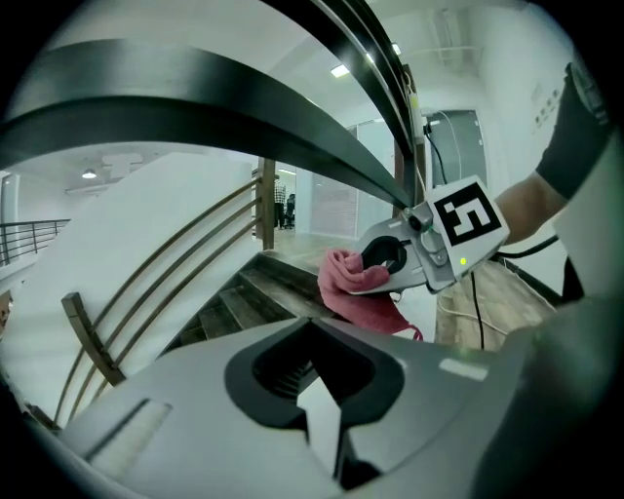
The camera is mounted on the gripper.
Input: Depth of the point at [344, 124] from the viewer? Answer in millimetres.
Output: 2419 mm
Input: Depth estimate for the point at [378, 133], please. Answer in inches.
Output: 81.5 in
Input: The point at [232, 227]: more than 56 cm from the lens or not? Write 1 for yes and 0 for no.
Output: 1
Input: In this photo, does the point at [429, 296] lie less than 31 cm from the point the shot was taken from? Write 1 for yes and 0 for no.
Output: 0
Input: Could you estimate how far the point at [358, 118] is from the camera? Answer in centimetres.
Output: 220.7 cm
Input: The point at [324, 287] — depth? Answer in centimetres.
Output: 18.2 cm
